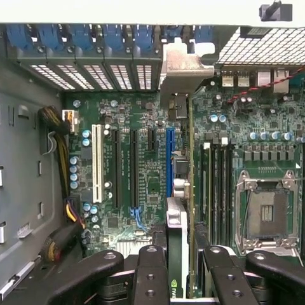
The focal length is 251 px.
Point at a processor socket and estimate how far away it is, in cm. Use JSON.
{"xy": [266, 213], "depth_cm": 29.7}
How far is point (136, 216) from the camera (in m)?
0.280
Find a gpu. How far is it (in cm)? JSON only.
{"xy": [177, 223], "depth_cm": 13.6}
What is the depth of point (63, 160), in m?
0.269
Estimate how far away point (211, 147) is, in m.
0.281
